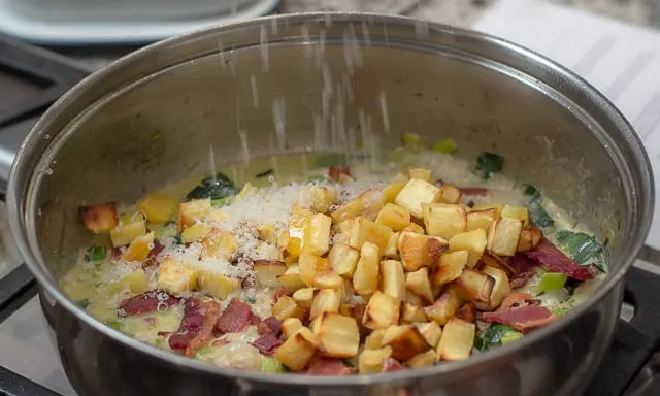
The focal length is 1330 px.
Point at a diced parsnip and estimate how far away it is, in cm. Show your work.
Location: (367, 270)
Opposite edges: (363, 294), (371, 243)
Size in pixels = sqrt((371 - 363)^2 + (294 - 243)^2) = 52 px
True size ≈ 2.2 cm
Depth = focal length * true size / size in pixels = 1330 * 2.2 / 52 = 56.3 cm
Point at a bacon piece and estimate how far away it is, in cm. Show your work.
Location: (522, 317)
Opposite edges: (482, 317), (556, 317)
Size in pixels = 556 - 482 = 74 px
True size ≈ 3.2 cm
Depth = focal length * true size / size in pixels = 1330 * 3.2 / 74 = 57.5 cm
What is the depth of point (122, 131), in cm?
64.5
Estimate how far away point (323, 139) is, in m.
0.71
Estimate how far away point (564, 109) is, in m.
0.61
